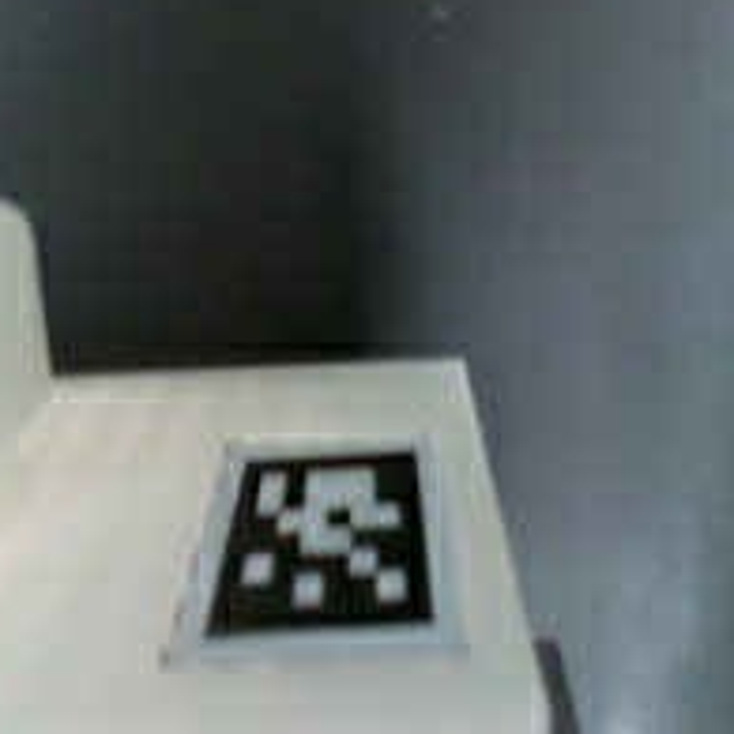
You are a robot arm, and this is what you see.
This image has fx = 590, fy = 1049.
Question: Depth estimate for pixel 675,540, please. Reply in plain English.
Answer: I'd say 10.9 centimetres.

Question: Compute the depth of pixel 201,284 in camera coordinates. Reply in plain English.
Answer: Roughly 10.1 centimetres.

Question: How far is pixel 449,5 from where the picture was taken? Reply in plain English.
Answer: It's roughly 9.1 centimetres from the lens.

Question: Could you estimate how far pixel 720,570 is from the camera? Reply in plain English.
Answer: The camera is 11.0 centimetres from pixel 720,570.

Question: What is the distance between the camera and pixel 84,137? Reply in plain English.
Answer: Approximately 9.7 centimetres.

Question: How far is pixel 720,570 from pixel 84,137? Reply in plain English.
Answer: Approximately 12.0 centimetres.

